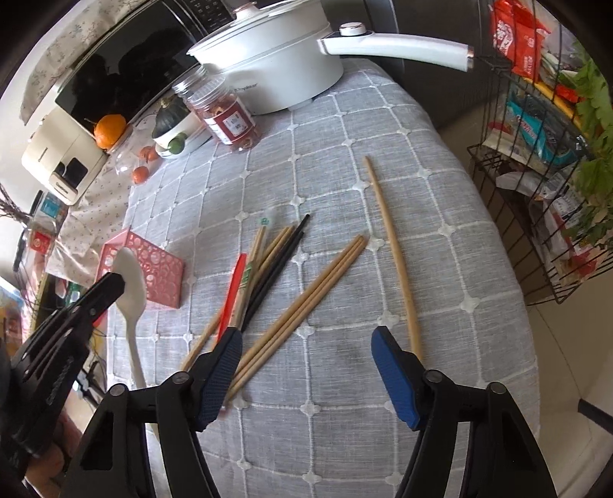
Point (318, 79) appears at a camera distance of 272 millimeters.
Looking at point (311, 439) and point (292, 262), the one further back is point (292, 262).
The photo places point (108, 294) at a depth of 126 millimeters.
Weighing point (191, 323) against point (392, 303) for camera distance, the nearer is point (392, 303).
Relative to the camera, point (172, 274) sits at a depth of 262 millimeters.
